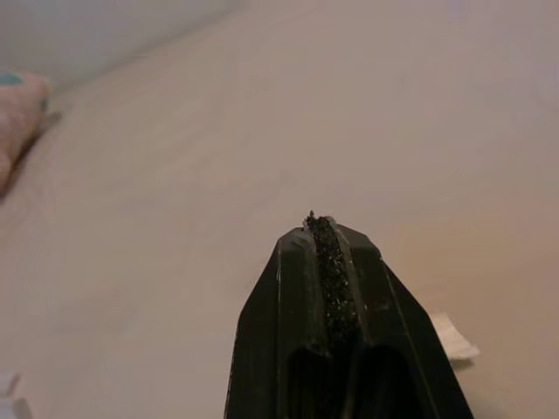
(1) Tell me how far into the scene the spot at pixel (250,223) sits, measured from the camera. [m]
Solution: around 0.252 m
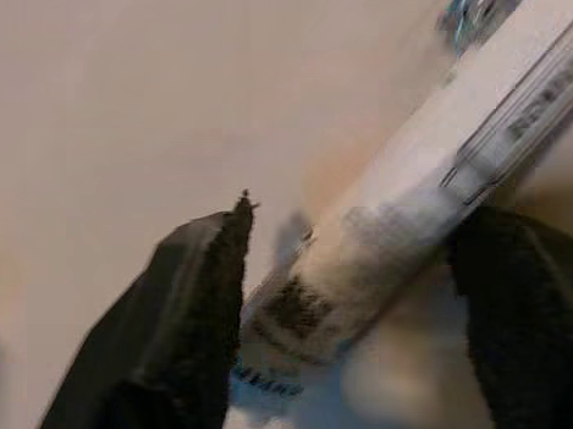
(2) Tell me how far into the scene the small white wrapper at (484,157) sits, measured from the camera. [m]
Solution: around 0.080 m
